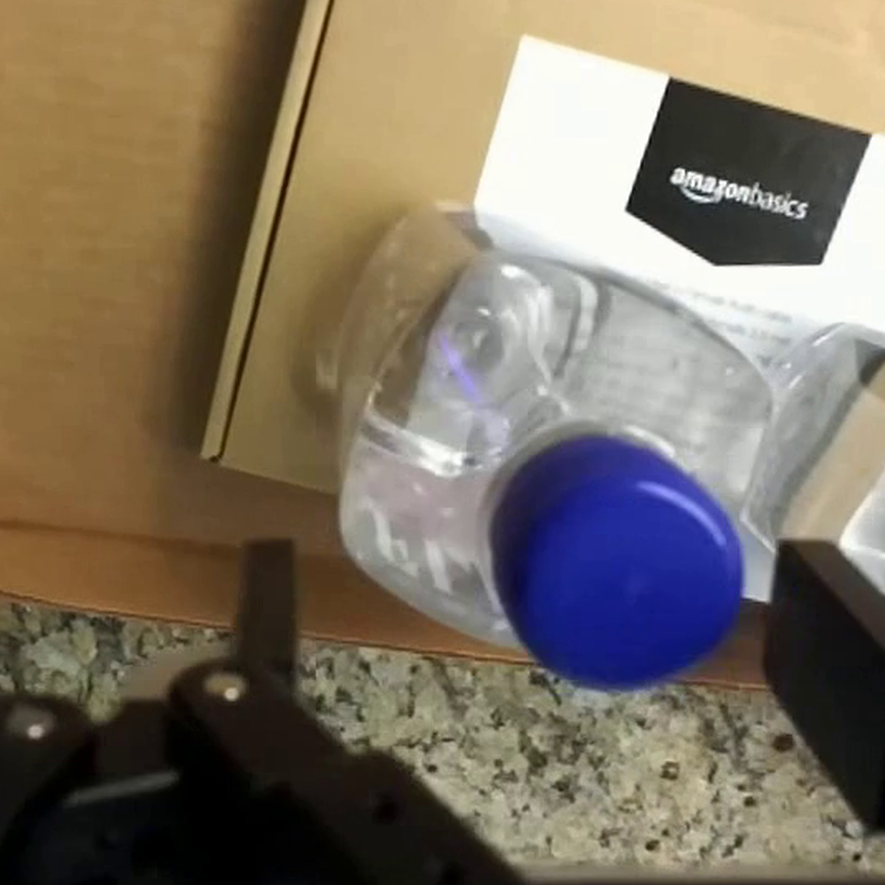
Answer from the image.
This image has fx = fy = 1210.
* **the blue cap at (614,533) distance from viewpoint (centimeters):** 14
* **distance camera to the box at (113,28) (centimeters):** 32
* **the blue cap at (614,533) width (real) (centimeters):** 3
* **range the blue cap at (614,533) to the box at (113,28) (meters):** 0.24
